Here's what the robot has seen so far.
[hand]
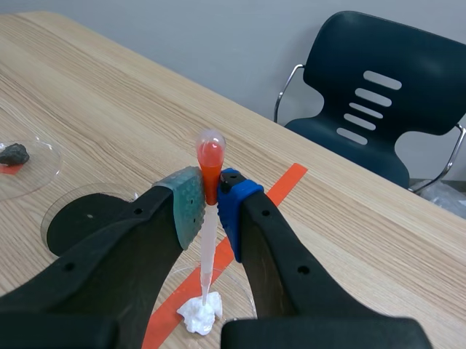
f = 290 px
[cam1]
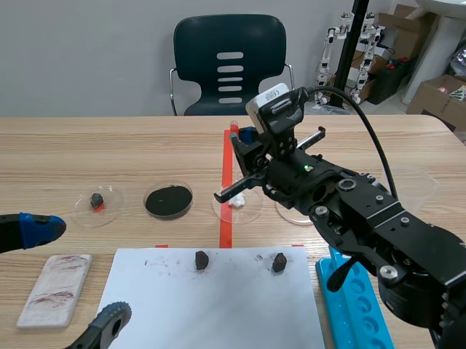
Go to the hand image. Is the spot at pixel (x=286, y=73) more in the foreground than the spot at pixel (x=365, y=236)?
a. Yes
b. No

b

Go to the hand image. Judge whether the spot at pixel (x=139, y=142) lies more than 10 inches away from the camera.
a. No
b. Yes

b

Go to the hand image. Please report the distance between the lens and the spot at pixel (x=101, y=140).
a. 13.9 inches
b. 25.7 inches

a

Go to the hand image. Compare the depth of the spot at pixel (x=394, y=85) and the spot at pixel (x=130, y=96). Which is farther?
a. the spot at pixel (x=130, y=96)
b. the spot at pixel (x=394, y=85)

b

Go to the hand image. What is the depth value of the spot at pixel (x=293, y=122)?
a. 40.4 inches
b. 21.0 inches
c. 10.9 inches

a

